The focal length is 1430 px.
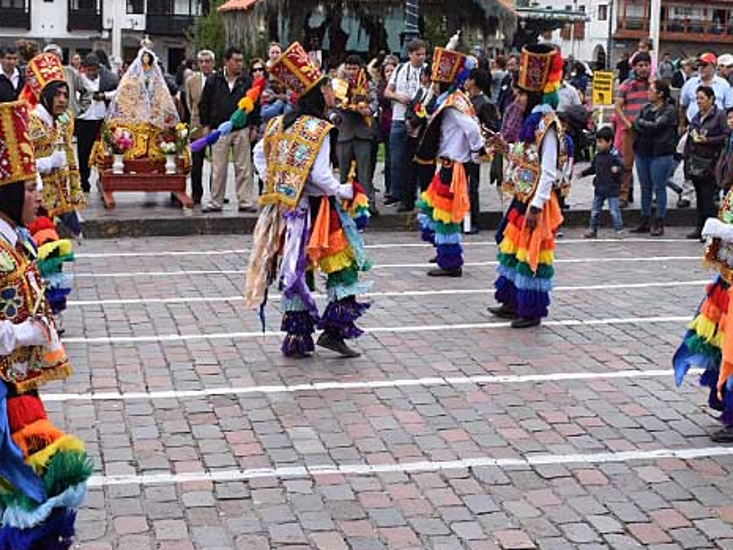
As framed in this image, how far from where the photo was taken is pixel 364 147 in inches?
650

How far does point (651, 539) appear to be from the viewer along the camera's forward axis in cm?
659

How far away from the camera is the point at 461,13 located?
2829cm

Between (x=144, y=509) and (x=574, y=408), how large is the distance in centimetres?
295

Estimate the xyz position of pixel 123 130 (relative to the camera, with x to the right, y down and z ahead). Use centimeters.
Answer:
(-287, -172, 1700)

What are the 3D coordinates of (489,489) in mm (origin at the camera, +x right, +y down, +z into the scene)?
(617, 1073, 7212)

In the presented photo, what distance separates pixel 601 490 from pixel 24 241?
3.20m

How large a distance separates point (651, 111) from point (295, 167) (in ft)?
24.8

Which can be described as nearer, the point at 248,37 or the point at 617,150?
the point at 617,150

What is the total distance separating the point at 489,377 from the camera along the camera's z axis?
9378mm

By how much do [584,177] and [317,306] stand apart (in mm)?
11285

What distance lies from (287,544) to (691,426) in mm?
2965

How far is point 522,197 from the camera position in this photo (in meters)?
11.0

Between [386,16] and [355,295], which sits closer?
[355,295]

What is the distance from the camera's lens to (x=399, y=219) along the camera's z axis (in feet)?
54.9

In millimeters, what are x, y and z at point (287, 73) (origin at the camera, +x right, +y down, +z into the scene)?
(-525, -1346, 9548)

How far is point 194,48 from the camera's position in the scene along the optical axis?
161 ft

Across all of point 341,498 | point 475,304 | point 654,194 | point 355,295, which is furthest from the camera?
point 654,194

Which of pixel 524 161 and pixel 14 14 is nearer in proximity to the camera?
pixel 524 161

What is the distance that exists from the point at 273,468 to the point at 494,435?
4.44ft

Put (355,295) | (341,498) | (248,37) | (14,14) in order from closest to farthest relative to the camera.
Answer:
(341,498) → (355,295) → (248,37) → (14,14)

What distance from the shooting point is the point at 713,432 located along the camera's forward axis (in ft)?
26.8

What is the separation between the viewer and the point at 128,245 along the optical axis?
1532 centimetres
